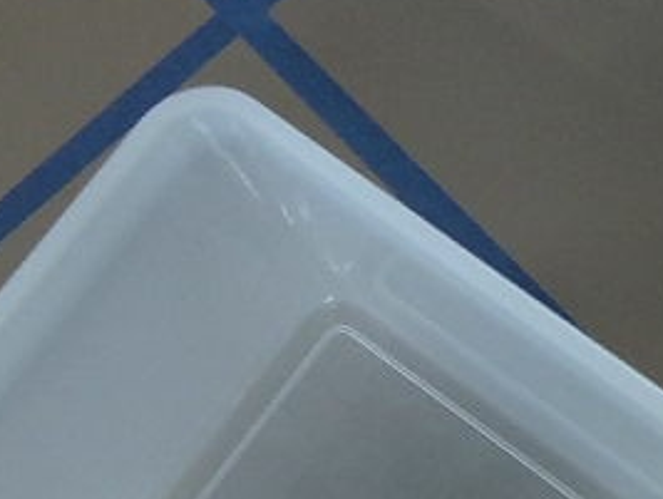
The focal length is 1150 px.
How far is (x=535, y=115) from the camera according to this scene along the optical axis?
314 millimetres

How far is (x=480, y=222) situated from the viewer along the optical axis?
0.31 m

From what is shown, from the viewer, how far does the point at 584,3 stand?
31.8cm

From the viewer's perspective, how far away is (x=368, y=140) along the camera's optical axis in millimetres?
322

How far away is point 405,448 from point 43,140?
0.457ft

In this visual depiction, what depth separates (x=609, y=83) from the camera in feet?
1.02

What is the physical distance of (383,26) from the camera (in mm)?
330

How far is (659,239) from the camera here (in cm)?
29.7

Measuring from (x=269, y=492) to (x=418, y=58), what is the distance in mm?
126

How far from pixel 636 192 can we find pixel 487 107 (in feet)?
0.16

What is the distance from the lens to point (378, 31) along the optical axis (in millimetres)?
331

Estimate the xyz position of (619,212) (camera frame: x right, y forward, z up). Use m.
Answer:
(0.076, 0.301, 0.010)

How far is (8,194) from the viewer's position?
346 mm

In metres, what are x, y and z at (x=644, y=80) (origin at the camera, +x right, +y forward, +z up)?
(0.085, 0.309, 0.046)

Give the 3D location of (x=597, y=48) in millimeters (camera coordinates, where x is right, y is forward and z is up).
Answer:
(73, 314, 56)

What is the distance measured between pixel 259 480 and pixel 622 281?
0.11 m
